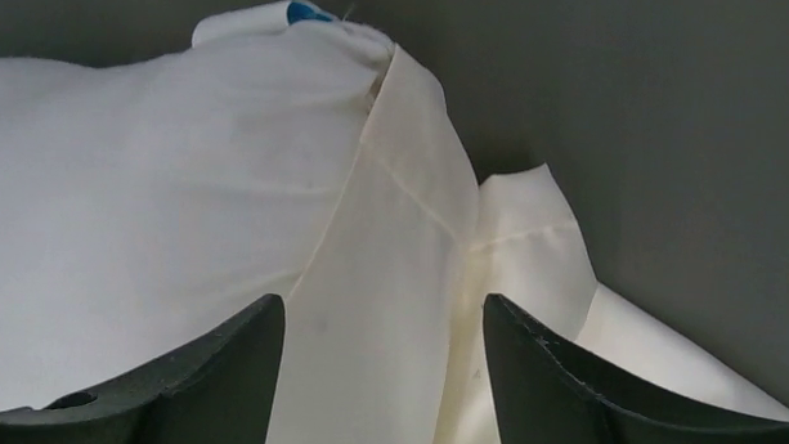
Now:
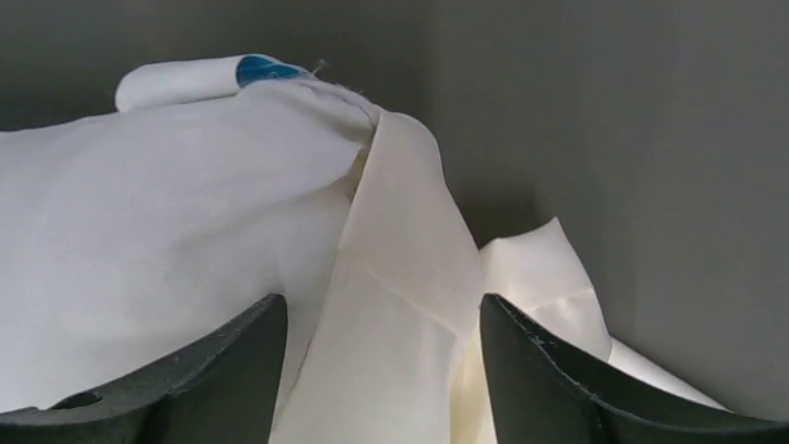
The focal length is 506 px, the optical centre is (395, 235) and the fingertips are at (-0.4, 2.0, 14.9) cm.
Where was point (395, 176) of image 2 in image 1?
[406, 92]
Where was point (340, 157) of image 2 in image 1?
[360, 82]
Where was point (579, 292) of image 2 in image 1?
[564, 224]
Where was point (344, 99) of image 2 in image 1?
[368, 36]
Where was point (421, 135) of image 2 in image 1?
[427, 72]
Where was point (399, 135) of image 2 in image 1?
[410, 66]
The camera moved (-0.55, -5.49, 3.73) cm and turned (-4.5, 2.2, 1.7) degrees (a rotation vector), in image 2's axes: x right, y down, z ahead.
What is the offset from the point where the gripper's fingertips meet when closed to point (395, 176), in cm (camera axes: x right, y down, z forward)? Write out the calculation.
Match in image 1: (406, 92)
Lens distortion: small
Without the rotation = (406, 92) rotated by (4.5, -2.2, -1.7) degrees = (382, 48)
Disparity in y = 48 - 176 = -128 px
Pixels from centre = 48 - 235 = -187 px
Depth = (focal length * move down - pixels from centre * move ahead) / disparity = (506 * (-5.49) - (-187) * 3.73) / (-128) = (-2777.94 - (-697.51)) / (-128) = -2080.43 / (-128) = 16.3 cm
Right of the camera = (x - centre x) * depth / focal length = (395 - 395) * 16.3 / 506 = 0.0 cm
Down from the camera = (y - centre y) * depth / focal length = (176 - 235) * 16.3 / 506 = -1.9 cm
From the fingertips = (right, down, depth) - fingertips = (0.0, -1.9, 16.3) - (-0.4, 2.0, 14.9) = (0.4, -3.9, 1.4) cm
Between the fingers? no
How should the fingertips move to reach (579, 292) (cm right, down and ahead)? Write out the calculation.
Match in image 1: (564, 224)
Lens distortion: small
Without the rotation = (564, 224) rotated by (4.5, -2.2, -1.7) degrees = (542, 180)
Disparity in y = 180 - 292 = -112 px
Pixels from centre = 180 - 235 = -55 px
Depth = (focal length * move down - pixels from centre * move ahead) / disparity = (506 * (-5.49) - (-55) * 3.73) / (-112) = (-2777.94 - (-205.15)) / (-112) = -2572.79 / (-112) = 23.0 cm
Right of the camera = (x - centre x) * depth / focal length = (579 - 395) * 23.0 / 506 = 8.4 cm
Down from the camera = (y - centre y) * depth / focal length = (292 - 235) * 23.0 / 506 = 2.6 cm
From the fingertips = (right, down, depth) - fingertips = (8.4, 2.6, 23.0) - (-0.4, 2.0, 14.9) = (8.8, 0.6, 8.1) cm
Between the fingers? no
